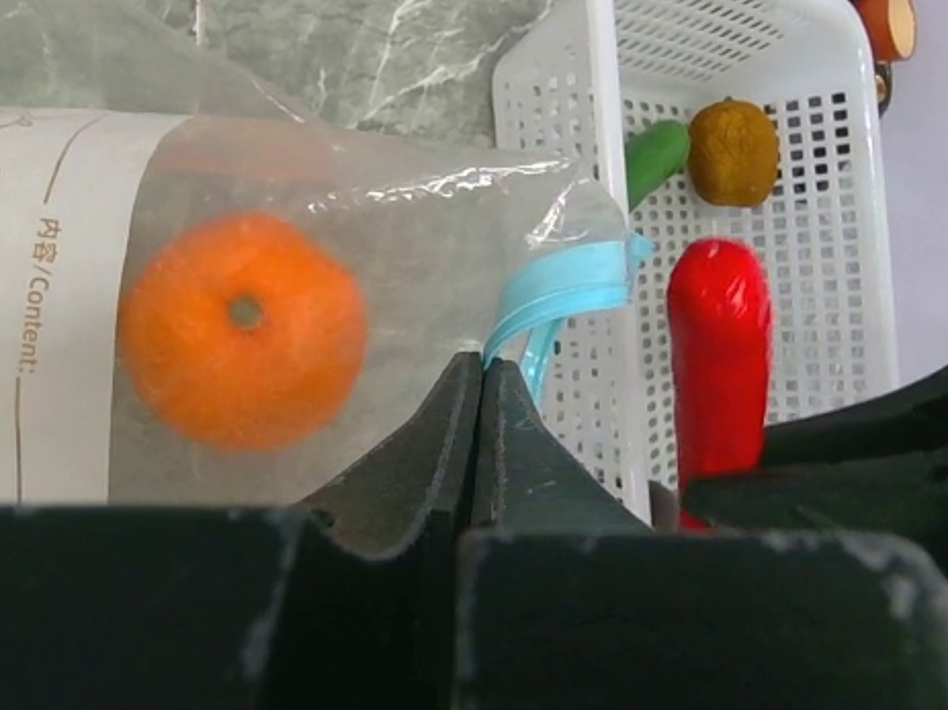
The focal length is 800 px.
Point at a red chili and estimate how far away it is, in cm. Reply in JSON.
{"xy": [717, 295], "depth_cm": 22.3}
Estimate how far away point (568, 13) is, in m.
0.325
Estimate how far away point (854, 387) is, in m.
0.494
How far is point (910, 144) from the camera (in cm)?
73.2
